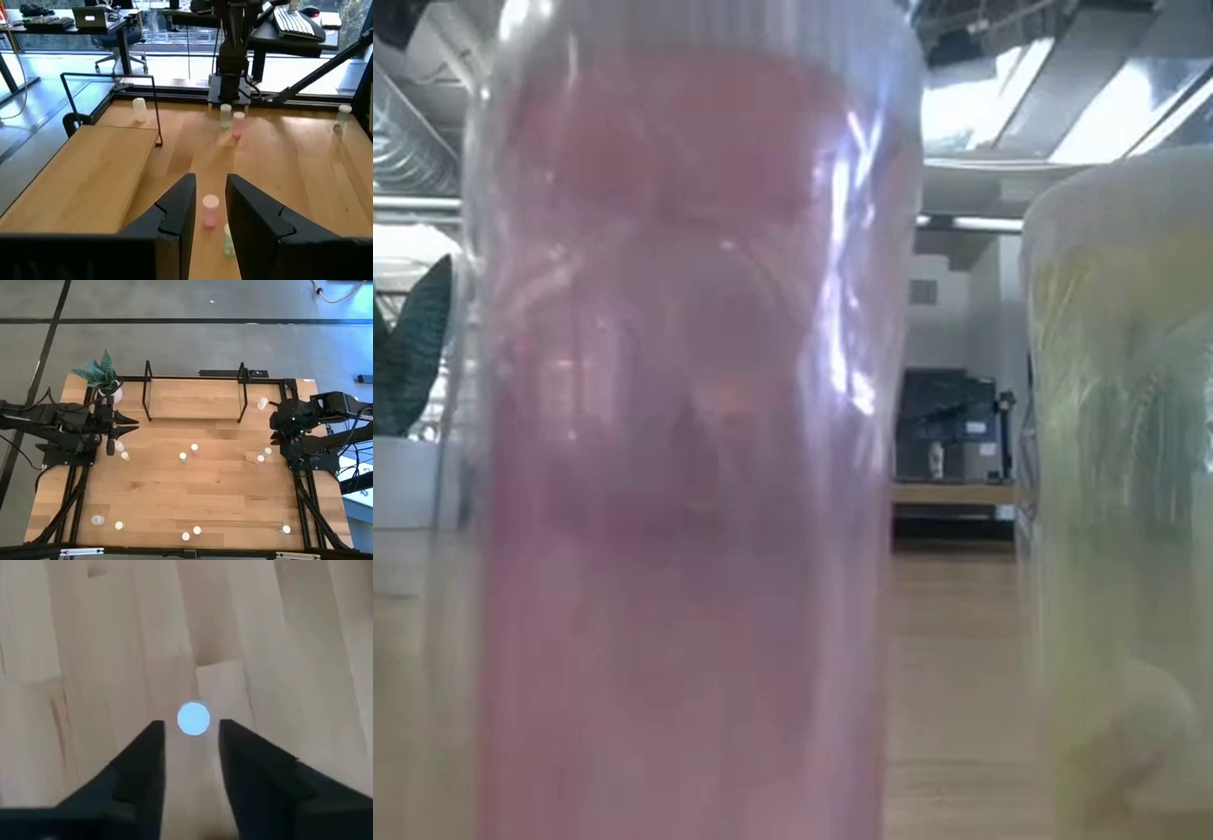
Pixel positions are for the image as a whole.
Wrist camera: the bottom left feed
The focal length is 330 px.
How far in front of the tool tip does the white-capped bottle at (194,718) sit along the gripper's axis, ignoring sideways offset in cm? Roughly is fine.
14
